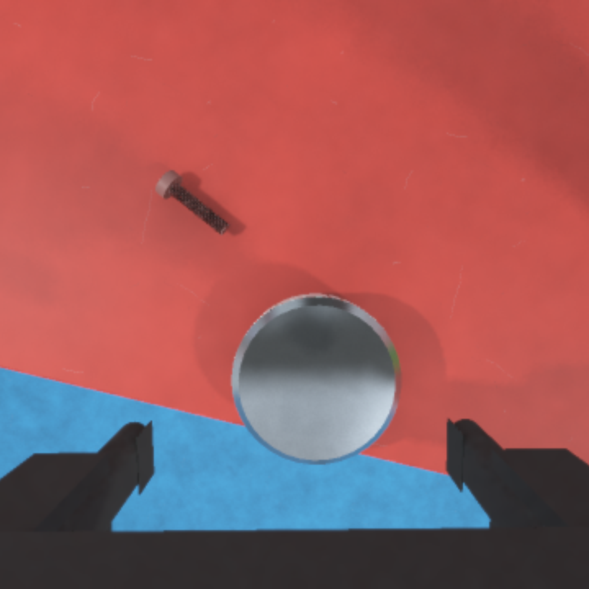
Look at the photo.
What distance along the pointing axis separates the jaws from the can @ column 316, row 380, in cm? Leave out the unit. 5.8
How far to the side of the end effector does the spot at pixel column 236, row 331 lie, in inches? left by 1.4
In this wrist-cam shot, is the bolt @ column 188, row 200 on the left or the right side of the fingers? left
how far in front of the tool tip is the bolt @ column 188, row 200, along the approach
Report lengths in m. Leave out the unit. 0.086
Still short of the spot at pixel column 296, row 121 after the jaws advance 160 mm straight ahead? No
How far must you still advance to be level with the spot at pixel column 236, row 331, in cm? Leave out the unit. 9.4
